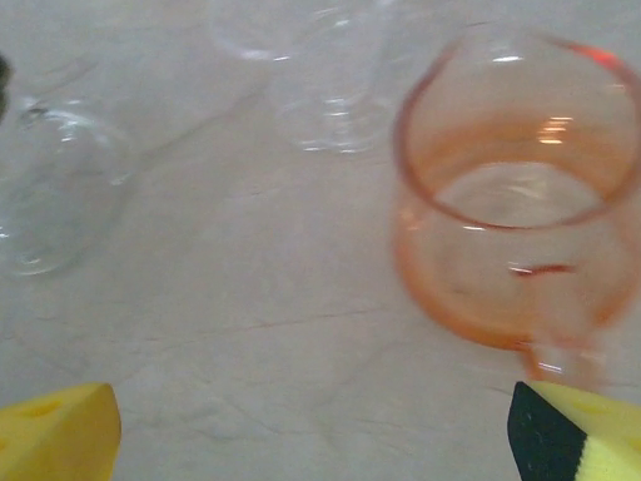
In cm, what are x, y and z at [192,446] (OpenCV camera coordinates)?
(-6.0, 9.6, 23.0)

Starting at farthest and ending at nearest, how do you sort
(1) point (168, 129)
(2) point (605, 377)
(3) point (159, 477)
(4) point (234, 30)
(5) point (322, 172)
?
(4) point (234, 30) → (1) point (168, 129) → (5) point (322, 172) → (3) point (159, 477) → (2) point (605, 377)

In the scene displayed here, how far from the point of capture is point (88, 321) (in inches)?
11.12

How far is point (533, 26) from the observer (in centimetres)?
27.6

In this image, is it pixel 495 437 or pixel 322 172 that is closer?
pixel 495 437

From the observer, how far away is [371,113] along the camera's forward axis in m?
0.283

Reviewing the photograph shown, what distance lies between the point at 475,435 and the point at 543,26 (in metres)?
0.221

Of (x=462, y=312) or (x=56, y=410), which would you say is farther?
(x=462, y=312)

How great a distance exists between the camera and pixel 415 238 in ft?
0.786

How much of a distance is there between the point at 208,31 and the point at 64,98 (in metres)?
0.134

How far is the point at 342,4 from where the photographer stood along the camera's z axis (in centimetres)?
33.5

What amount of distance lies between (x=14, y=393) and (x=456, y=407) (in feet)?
0.790

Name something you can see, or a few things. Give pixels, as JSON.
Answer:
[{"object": "orange dripper", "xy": [525, 227]}]

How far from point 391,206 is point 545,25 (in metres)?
0.139

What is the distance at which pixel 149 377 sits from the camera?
0.253 m

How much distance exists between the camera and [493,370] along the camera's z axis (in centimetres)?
20.5

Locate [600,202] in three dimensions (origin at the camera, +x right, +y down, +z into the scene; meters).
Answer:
(0.125, -0.017, 0.221)

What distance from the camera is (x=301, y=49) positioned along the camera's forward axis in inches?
12.92
